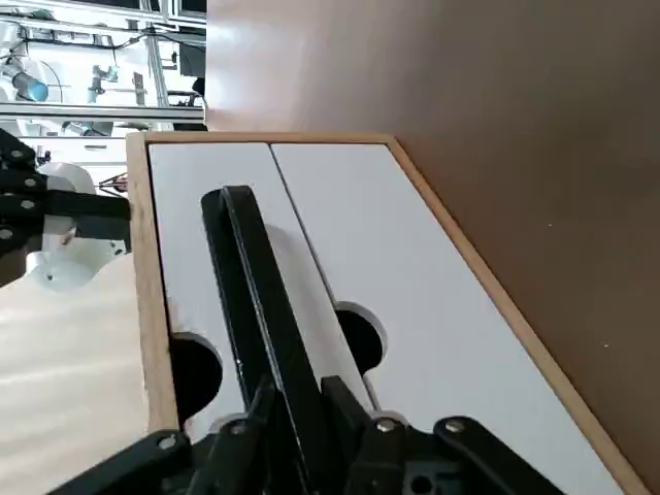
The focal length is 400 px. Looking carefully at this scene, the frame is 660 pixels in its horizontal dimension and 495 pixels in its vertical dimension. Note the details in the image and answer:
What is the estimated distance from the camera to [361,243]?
248mm

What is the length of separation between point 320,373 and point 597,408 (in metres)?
0.147

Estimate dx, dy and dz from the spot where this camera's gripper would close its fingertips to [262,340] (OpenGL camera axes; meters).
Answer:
(-0.020, 0.016, -0.011)

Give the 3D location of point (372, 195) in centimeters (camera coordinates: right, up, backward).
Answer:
(2.9, 3.8, -28.4)

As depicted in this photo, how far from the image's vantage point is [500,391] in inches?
7.94

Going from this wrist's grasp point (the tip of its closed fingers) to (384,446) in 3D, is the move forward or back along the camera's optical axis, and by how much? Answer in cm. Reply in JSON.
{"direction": "back", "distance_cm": 5.7}

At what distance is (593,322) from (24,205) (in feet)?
0.922

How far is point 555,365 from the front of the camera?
0.221 metres

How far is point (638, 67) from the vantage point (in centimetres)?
17.3

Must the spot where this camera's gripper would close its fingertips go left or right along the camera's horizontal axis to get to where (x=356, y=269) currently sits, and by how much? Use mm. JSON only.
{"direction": "right", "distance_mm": 23}

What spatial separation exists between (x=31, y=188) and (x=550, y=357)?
283mm

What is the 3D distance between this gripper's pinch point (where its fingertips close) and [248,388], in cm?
2.5

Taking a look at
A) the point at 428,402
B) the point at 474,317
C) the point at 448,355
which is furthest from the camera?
the point at 474,317

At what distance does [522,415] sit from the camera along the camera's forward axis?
19.6cm

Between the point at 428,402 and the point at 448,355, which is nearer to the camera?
the point at 428,402

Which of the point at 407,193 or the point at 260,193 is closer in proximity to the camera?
the point at 260,193

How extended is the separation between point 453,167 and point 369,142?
0.260 ft

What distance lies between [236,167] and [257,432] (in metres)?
0.193

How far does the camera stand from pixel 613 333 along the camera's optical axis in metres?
0.194

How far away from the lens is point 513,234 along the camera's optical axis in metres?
0.243

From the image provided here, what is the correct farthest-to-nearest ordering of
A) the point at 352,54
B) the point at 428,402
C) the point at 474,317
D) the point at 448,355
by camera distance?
the point at 352,54 → the point at 474,317 → the point at 448,355 → the point at 428,402

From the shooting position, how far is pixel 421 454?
9.8cm

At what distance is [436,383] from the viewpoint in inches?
7.71

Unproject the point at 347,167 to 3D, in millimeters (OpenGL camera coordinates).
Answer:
(12, 61, -299)

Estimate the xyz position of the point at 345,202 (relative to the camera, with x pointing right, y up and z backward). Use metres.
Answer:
(0.010, 0.032, -0.271)

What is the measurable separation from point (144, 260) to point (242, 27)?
730mm

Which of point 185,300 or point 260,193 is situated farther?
point 260,193
